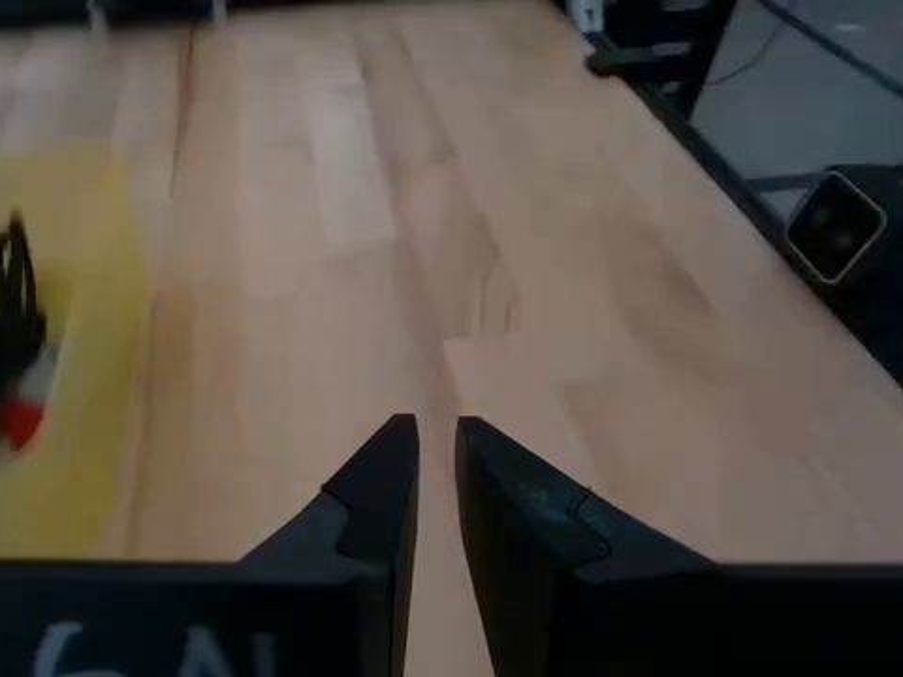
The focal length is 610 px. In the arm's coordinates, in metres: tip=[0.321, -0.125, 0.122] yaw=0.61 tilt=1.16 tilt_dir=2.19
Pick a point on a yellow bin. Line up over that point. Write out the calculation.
Yellow bin: pixel (27, 508)
Where the gripper would land: below the image
Gap right in the image ≈ -0.125 m
Gap up in the image ≈ 0.036 m
Image right, in the arm's axes = (cos(yaw), sin(yaw)) = (cos(0.61), sin(0.61)) = (0.820, 0.573)
Image up, in the arm's axes = (-sin(yaw), cos(yaw)) = (-0.573, 0.820)
Move = gap right × image right + gap up × image up = -0.125 × (0.820, 0.573) + 0.036 × (-0.573, 0.820) = (-0.123, -0.042) m
New position = tip + move = (0.321, -0.125) + (-0.123, -0.042) = (0.198, -0.167) m
Distance to move = √((-0.123)² + (-0.042)²) = 0.130 m
Already lined up (within 0.02 m)? 0.130 ≥ 0.02, so no
